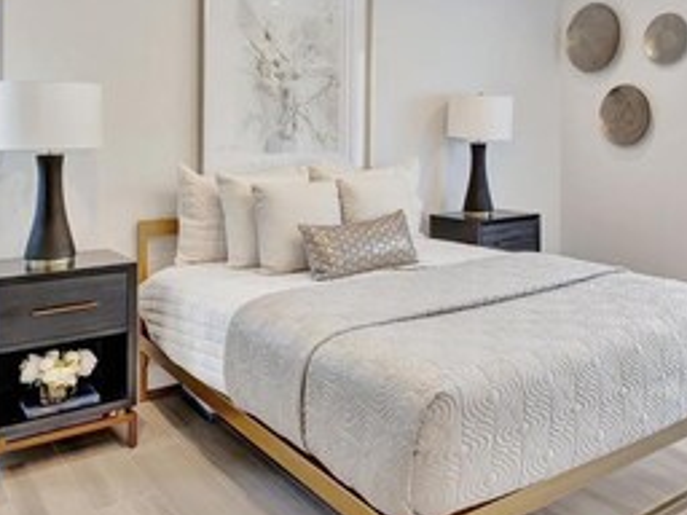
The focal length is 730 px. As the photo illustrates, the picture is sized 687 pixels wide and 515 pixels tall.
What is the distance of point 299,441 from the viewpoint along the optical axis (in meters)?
2.43

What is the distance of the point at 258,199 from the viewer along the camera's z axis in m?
3.49

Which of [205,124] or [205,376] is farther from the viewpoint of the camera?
[205,124]

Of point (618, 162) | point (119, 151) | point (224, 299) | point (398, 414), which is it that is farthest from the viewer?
point (618, 162)

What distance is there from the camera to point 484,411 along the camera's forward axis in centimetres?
205

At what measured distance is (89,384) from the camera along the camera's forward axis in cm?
351

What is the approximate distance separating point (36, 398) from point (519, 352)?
214 centimetres

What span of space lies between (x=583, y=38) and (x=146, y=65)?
3.04 meters

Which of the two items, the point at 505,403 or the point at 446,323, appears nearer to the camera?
the point at 505,403

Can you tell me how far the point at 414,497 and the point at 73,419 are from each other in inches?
69.7

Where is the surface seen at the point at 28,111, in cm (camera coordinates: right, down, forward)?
(-124, -61, 305)

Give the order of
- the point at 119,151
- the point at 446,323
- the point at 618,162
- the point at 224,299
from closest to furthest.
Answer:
the point at 446,323 < the point at 224,299 < the point at 119,151 < the point at 618,162

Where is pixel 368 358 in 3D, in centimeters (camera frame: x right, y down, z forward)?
(9, 28, 221)

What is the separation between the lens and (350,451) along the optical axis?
219cm

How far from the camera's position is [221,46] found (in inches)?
151

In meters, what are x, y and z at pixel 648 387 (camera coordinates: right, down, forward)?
(1.04, 0.43, 2.43)

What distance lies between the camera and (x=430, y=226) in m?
4.72

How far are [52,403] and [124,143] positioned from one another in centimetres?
123

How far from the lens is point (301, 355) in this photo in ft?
7.92

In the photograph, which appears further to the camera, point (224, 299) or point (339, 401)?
point (224, 299)

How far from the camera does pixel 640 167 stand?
15.5ft

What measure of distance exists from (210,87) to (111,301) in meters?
1.26

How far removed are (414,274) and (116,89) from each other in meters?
1.76
